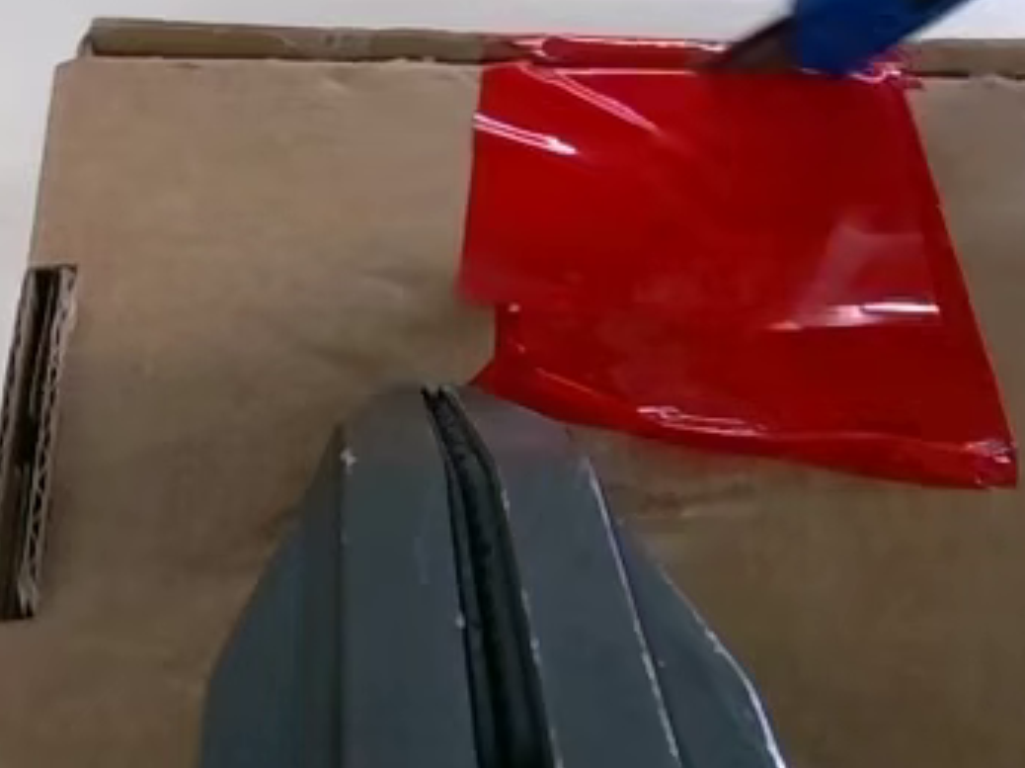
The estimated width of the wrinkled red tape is 51 mm.
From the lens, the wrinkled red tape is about 117 mm away.
